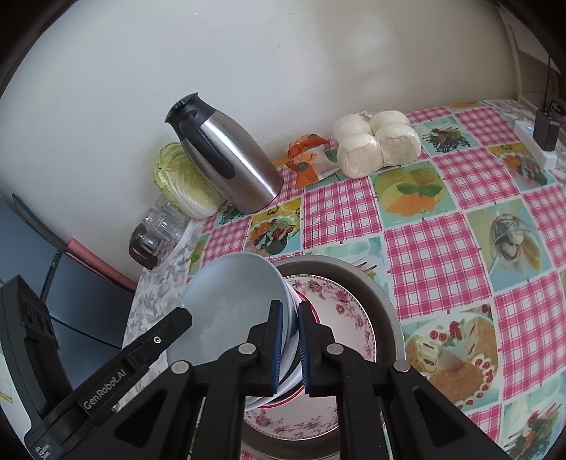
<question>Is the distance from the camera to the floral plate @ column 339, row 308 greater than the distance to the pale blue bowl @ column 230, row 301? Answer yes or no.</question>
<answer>yes</answer>
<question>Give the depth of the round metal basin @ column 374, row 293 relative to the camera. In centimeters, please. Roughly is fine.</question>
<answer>Roughly 18cm.</answer>
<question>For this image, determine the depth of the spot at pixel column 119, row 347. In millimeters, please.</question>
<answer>Depth: 1015mm.</answer>
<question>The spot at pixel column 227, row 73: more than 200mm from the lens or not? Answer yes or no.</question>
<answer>yes</answer>
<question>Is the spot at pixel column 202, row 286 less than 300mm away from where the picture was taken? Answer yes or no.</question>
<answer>yes</answer>
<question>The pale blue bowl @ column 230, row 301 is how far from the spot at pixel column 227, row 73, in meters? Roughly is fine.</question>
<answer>I get 0.49m.</answer>
